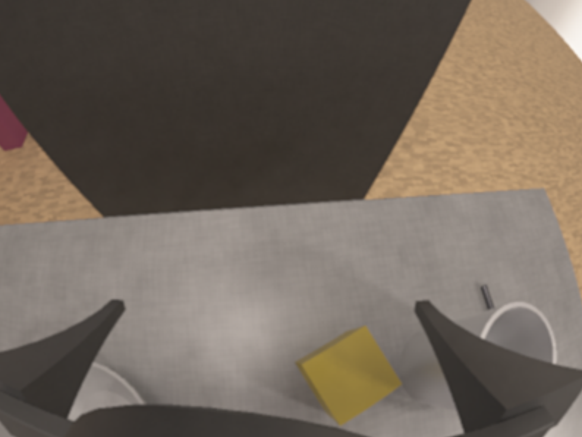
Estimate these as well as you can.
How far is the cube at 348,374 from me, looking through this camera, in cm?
18.8 centimeters.
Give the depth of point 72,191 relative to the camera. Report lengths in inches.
48.8 inches from the camera.
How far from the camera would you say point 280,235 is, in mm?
The camera is 281 millimeters from point 280,235.
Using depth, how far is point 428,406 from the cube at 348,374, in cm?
Estimated: 11.0 centimeters.
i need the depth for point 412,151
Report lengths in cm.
148.4 centimeters.
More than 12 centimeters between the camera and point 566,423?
Yes
